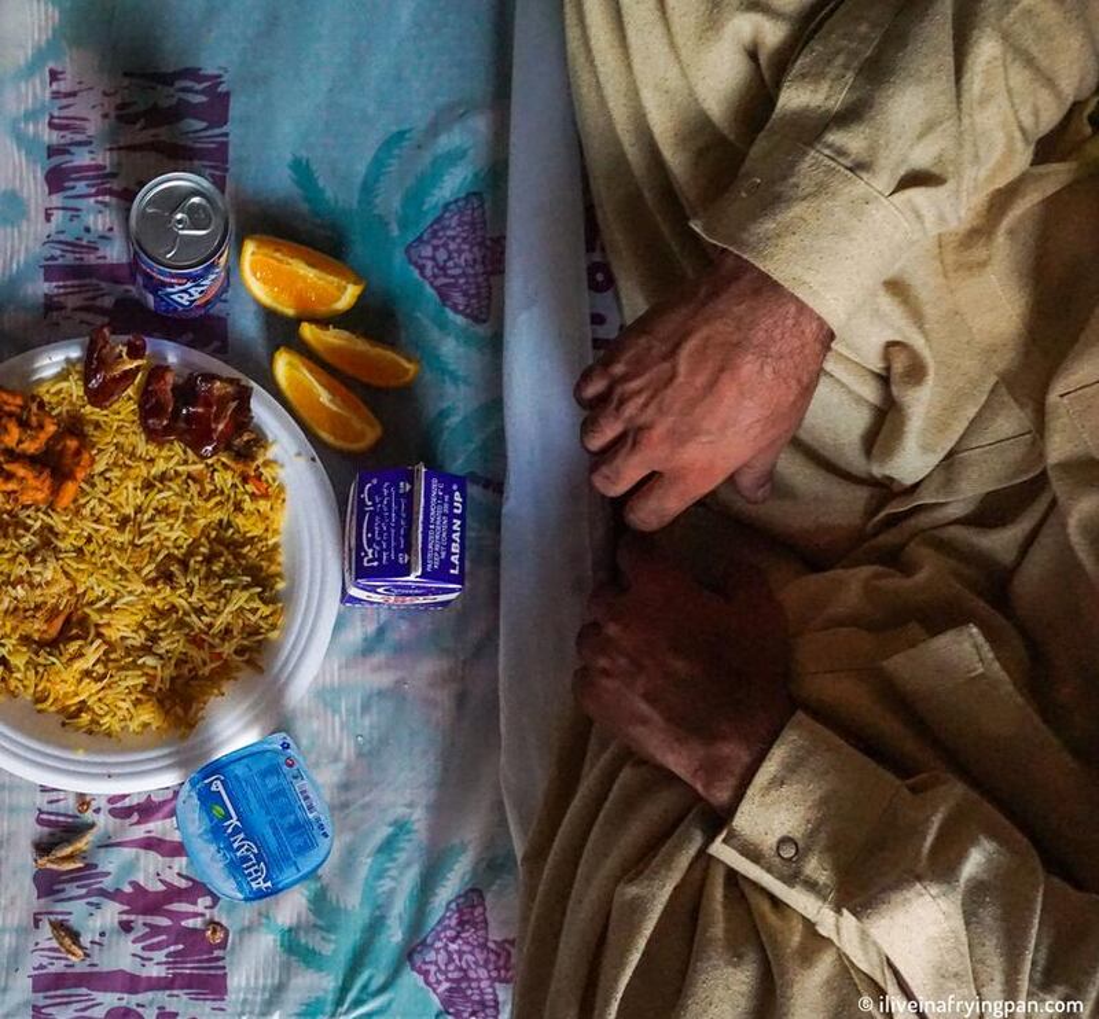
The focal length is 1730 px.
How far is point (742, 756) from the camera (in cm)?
83.9
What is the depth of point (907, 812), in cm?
79.2
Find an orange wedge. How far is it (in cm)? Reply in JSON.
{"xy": [297, 279], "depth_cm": 98.3}
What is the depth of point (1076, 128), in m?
0.844
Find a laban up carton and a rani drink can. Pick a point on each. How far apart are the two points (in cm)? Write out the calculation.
Laban up carton: at (405, 537), depth ≈ 92.9 cm
Rani drink can: at (180, 245), depth ≈ 92.2 cm
Gap in the image plane ≈ 19.7 cm
Depth gap = 92.9 - 92.2 = 0.7 cm
Distance = √(gap in the image plane² + depth gap²) = √(19.7² + 0.7²) = 19.7 cm
